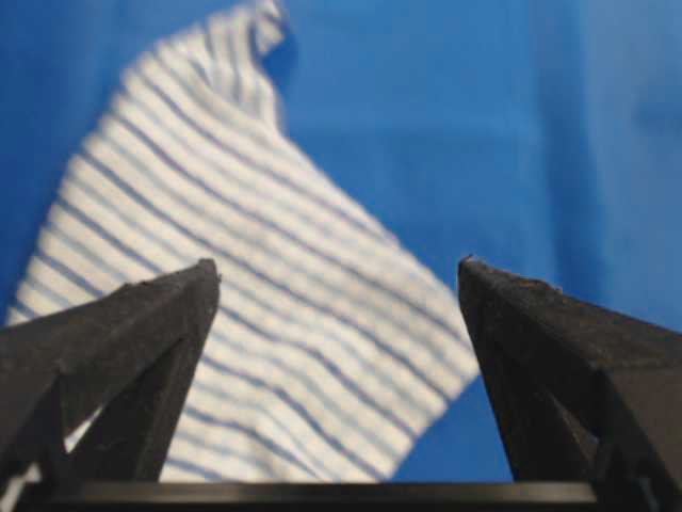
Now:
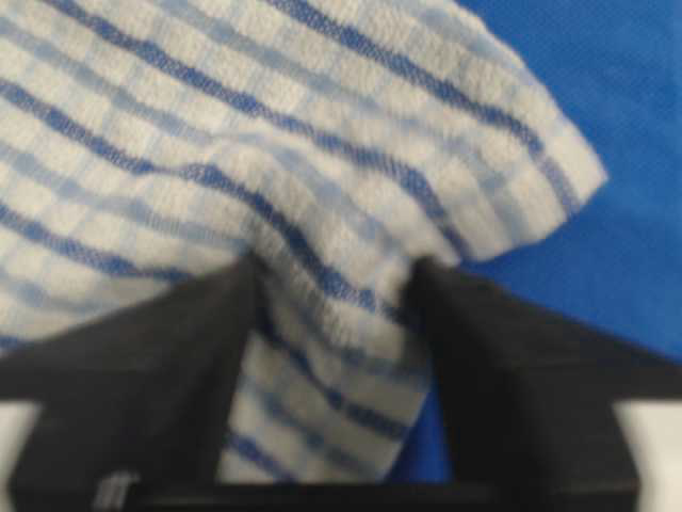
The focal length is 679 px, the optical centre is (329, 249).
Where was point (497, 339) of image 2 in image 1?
on the gripper
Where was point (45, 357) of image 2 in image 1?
on the gripper
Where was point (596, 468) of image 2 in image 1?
on the gripper
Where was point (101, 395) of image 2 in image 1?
on the gripper
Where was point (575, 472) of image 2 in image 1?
on the gripper
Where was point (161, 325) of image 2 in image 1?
on the gripper
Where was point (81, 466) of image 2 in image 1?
on the gripper
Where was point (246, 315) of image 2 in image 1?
on the gripper
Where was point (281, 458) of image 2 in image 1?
out of view
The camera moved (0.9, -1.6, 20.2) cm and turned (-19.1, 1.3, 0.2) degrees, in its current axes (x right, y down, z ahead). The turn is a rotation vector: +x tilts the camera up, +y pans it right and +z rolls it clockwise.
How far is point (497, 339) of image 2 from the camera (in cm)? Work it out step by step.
In image 1: it moves with the camera, so can't triangulate
Depth by eye ~ 10.4 cm
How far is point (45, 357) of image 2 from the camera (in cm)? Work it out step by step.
In image 1: it moves with the camera, so can't triangulate
Depth by eye ~ 9.7 cm
